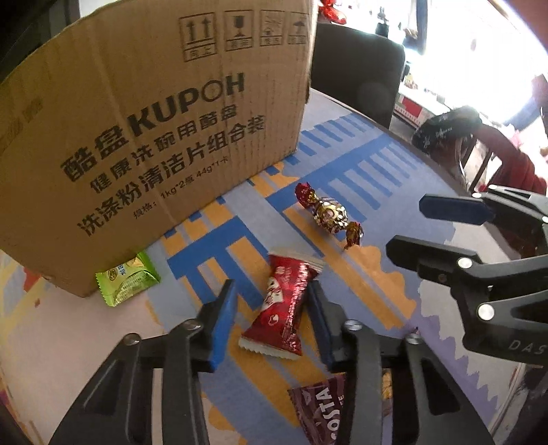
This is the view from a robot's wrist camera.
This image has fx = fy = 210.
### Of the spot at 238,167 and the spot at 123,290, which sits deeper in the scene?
spot at 238,167

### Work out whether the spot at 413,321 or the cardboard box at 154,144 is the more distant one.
spot at 413,321

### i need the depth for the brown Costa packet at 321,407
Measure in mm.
83

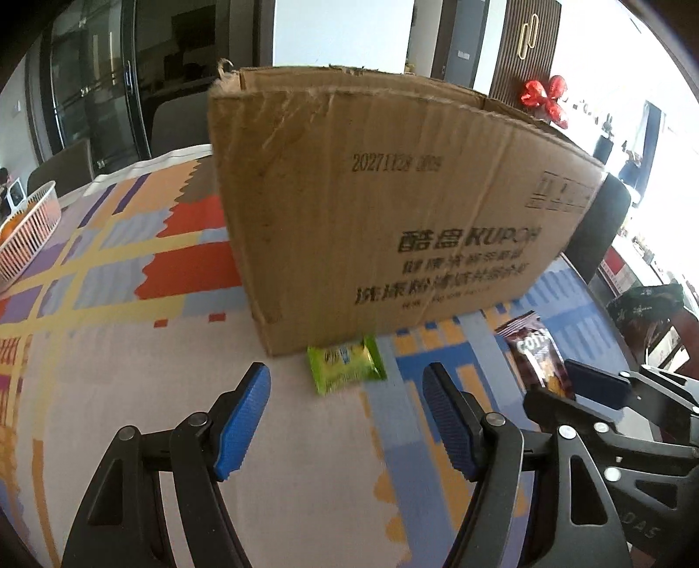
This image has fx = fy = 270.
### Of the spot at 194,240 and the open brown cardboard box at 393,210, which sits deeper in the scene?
spot at 194,240

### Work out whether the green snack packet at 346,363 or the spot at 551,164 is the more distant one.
green snack packet at 346,363

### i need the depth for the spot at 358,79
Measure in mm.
156

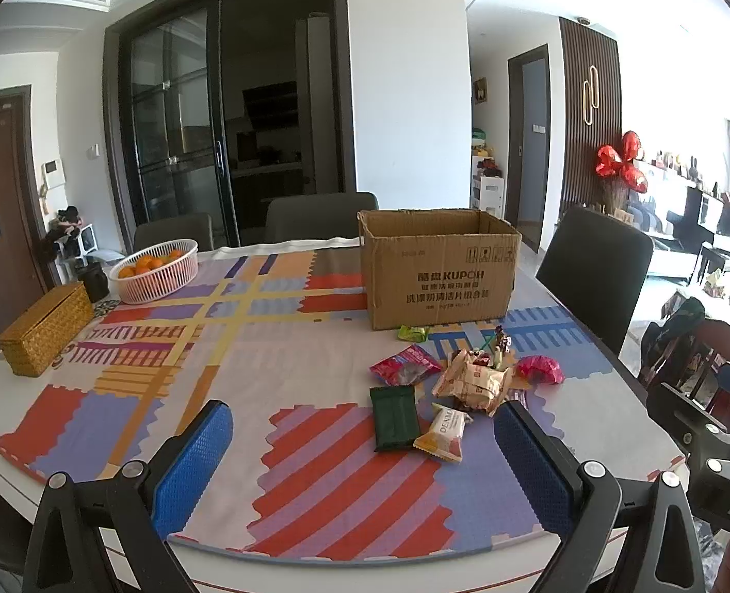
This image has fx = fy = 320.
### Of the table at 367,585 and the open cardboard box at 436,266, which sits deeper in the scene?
open cardboard box

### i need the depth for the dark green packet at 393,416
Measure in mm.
324

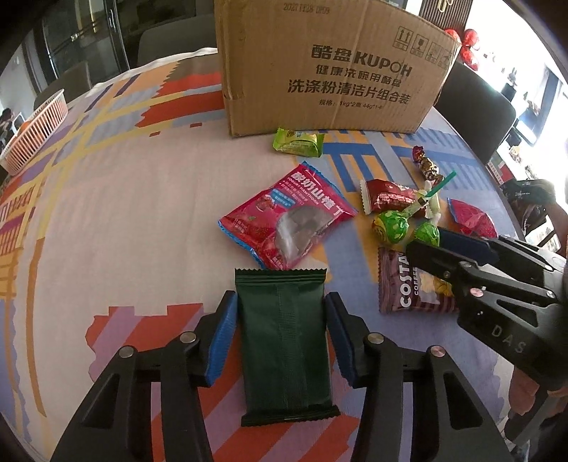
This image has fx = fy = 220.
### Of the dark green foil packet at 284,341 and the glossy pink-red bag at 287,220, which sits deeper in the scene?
glossy pink-red bag

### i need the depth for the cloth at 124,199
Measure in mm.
153

